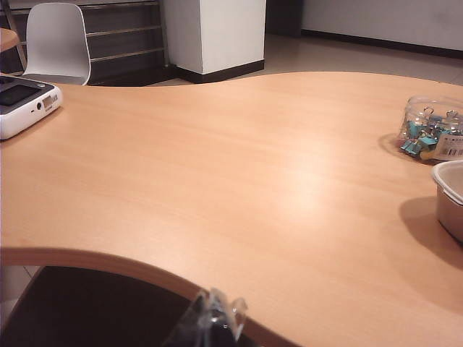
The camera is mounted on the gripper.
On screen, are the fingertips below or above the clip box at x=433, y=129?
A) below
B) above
A
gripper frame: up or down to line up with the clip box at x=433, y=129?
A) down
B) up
A
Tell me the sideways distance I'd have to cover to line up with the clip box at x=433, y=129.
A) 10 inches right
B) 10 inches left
A
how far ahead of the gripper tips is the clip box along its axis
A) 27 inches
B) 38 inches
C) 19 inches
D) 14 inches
D
